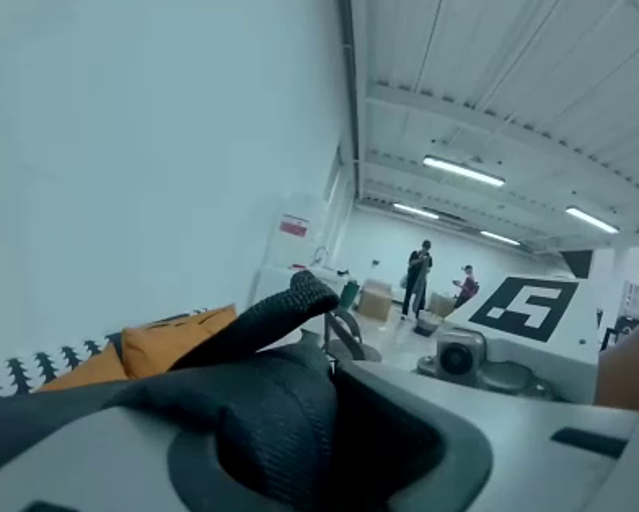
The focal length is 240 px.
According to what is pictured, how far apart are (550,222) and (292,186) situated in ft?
18.180

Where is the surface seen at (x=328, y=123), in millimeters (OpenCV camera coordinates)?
(88, -1315, 2242)

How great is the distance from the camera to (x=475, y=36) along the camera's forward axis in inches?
56.61

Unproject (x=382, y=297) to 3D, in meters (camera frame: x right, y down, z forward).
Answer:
(1.305, 0.875, 5.025)

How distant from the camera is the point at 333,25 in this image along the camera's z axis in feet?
4.973

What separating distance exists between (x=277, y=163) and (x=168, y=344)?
1178 millimetres

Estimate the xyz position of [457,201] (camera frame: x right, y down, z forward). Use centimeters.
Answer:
(289.7, -113.2, 470.5)

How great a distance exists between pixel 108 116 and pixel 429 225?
17.183 ft

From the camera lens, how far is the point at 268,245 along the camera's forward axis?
5.397ft

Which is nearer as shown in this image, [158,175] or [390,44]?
[158,175]

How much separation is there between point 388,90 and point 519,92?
1.444 meters

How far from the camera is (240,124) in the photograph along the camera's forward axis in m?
0.951

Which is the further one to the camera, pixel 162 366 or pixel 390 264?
pixel 390 264

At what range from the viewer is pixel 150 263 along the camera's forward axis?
706 mm

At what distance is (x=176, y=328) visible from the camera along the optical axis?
0.699 m

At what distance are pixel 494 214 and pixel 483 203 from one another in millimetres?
574

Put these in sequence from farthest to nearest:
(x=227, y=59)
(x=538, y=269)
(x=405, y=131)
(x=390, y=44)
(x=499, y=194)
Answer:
(x=538, y=269) → (x=499, y=194) → (x=405, y=131) → (x=390, y=44) → (x=227, y=59)

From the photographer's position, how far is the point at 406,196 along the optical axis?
4.776 meters

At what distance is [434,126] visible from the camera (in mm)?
2991

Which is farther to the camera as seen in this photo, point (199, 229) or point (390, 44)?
point (390, 44)

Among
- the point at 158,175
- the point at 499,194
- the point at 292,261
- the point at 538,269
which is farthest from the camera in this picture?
the point at 538,269

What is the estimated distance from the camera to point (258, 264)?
5.182 feet

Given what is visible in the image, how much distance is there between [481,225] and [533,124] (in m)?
2.853
